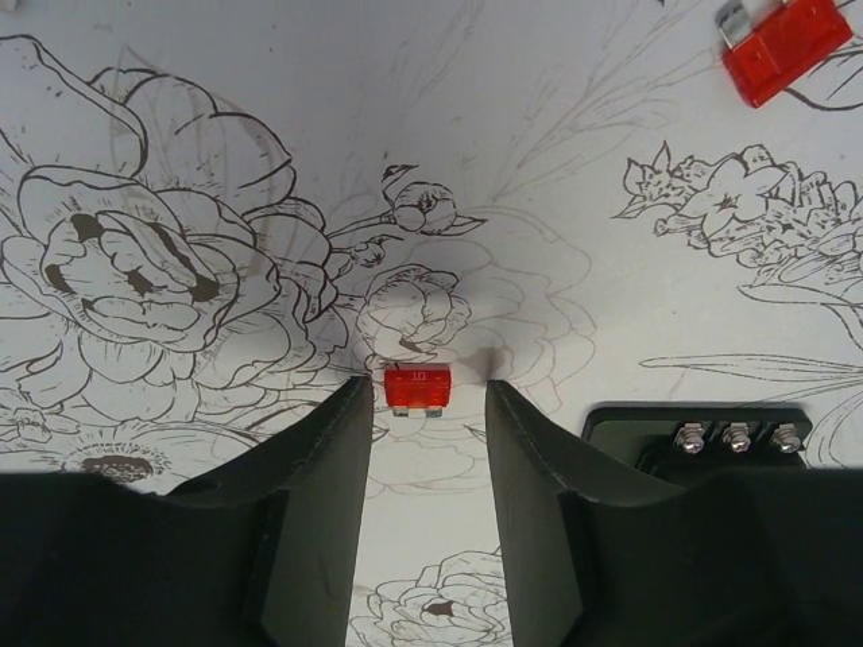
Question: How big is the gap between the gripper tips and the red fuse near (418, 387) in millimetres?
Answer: 3 mm.

